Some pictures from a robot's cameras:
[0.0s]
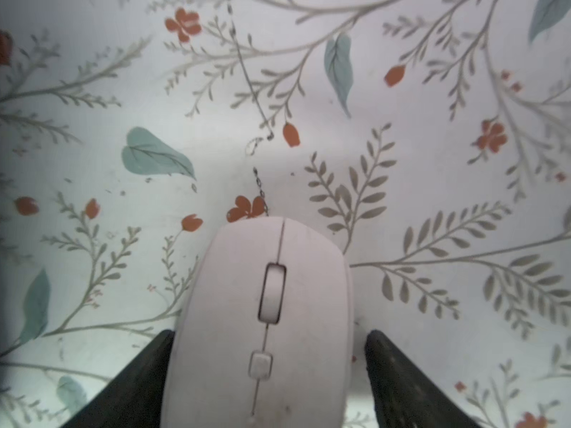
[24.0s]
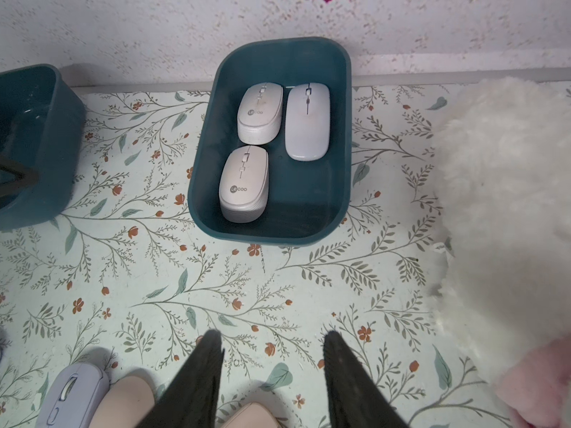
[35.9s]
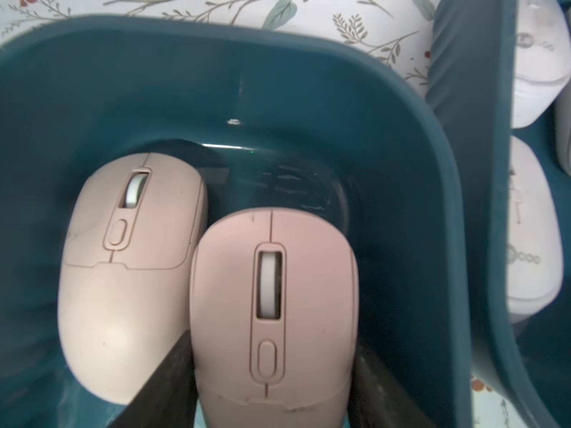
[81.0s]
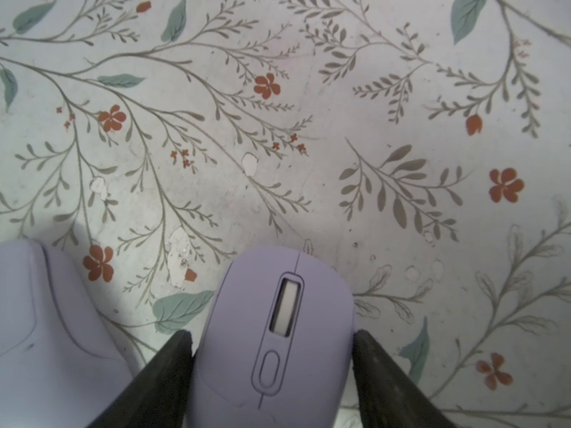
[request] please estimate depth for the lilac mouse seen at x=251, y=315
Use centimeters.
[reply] 8.0
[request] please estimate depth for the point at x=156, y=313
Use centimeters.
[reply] 12.0
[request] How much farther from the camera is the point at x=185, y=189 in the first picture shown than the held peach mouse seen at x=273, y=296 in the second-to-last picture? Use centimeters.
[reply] 2.3
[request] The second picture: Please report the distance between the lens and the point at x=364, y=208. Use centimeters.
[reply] 29.0
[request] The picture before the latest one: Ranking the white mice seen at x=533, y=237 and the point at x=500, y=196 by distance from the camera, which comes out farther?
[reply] white mice seen at x=533, y=237
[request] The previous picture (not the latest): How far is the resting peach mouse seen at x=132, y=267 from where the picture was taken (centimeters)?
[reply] 9.3
